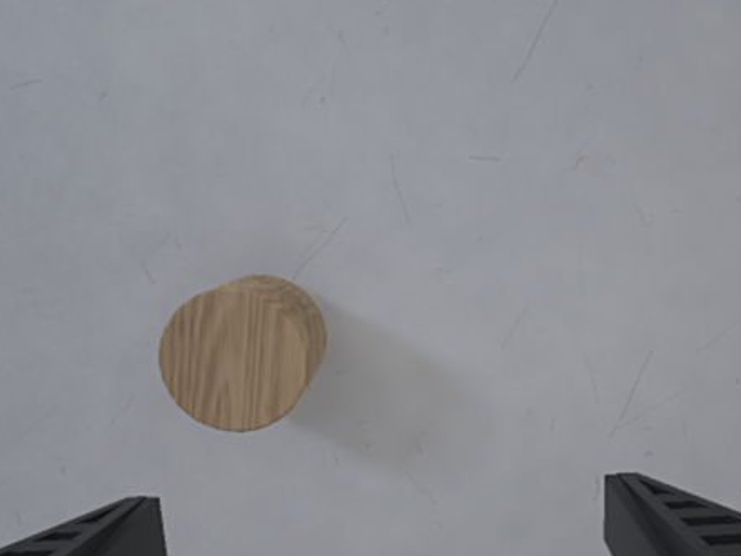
Input: How far must the end effector travel sideways and vertically to aim directly at the cylinder? Tell me briefly.
Output: You'd go 5.6 cm left and 0.6 cm up.
Input: How far does the arm still need to advance before the fingertips are even with the cylinder? Tell me briefly.
Output: Estimated 9.4 cm.
Input: How far apart are the fingertips and the spot at x=616, y=426? Tell me briefly.
Output: 16.3 cm from the fingertips.
